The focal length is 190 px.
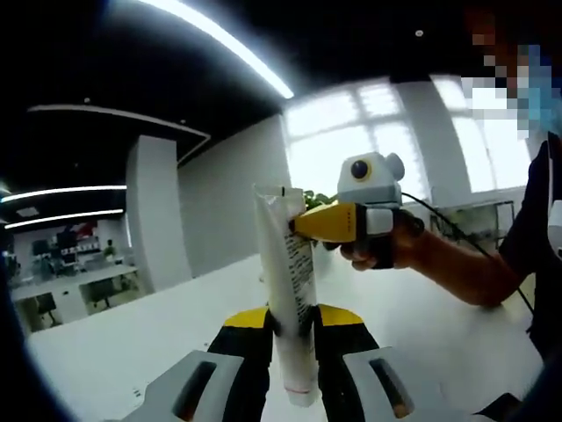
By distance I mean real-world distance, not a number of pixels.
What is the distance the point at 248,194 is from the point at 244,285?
88.70 inches

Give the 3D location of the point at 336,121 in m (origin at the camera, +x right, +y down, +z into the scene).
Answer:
(0.625, -1.352, 2.198)

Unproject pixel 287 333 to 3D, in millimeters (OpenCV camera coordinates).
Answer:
(-2, 67, 98)

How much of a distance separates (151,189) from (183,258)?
112.2cm

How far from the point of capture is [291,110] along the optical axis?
244.6 centimetres

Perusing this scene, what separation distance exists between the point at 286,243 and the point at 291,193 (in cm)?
3.1

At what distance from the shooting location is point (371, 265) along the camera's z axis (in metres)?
0.210

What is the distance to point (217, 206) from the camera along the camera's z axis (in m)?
3.101

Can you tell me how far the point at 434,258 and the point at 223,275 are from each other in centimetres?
93.1

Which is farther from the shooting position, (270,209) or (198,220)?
(198,220)

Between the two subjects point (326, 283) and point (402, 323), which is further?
point (326, 283)

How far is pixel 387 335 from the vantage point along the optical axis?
0.255 m

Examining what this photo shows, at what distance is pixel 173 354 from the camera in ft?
0.836

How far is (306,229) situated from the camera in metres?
0.109

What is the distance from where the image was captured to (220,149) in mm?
3007

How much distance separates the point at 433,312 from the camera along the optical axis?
0.850 feet

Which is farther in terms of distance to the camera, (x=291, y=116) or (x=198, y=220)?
(x=198, y=220)

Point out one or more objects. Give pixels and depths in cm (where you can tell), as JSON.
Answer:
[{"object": "white tube", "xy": [290, 264], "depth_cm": 9.9}, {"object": "white bench", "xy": [132, 343]}, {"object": "white column", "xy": [156, 211], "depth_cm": 211.5}]
